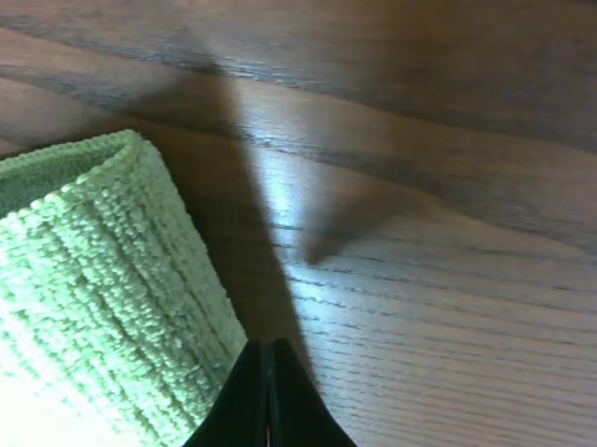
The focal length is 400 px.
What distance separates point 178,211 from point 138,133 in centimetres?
2.4

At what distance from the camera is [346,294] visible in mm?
111

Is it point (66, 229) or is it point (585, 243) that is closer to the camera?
point (66, 229)

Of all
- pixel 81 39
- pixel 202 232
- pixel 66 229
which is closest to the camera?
pixel 66 229

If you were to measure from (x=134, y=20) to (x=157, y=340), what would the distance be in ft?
0.227

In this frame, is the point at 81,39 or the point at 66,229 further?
the point at 81,39

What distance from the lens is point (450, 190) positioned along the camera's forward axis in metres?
0.094

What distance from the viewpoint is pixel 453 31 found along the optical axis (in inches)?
3.11

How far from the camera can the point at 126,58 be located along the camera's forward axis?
89 mm

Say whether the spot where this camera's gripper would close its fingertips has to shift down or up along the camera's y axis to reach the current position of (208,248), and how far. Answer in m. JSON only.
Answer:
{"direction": "up", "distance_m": 0.027}

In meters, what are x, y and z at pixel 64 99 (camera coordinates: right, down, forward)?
(-0.059, -0.031, 0.096)

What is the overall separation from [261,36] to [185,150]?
33mm

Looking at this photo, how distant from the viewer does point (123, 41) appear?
87 millimetres

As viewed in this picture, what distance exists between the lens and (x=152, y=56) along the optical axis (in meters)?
0.088

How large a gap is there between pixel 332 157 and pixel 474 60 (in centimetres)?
3.4

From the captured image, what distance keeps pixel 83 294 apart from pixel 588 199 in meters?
0.104

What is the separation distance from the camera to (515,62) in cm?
8.0

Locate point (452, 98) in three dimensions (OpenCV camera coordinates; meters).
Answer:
(0.031, -0.025, 0.085)

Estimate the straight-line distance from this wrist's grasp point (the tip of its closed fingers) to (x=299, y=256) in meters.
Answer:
0.030

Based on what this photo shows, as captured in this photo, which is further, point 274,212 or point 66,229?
point 274,212

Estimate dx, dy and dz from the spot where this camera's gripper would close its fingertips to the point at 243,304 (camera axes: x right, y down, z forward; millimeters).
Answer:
(-8, -10, 24)

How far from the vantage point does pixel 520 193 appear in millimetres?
91

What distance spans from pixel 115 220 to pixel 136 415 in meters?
0.044

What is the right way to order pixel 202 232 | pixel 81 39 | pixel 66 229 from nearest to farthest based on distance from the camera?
pixel 66 229 → pixel 81 39 → pixel 202 232

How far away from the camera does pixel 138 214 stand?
77 millimetres

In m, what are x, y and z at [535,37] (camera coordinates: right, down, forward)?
(0.043, -0.034, 0.078)

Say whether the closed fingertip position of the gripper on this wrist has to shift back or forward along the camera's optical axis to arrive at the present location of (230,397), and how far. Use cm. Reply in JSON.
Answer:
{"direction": "back", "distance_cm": 3.0}
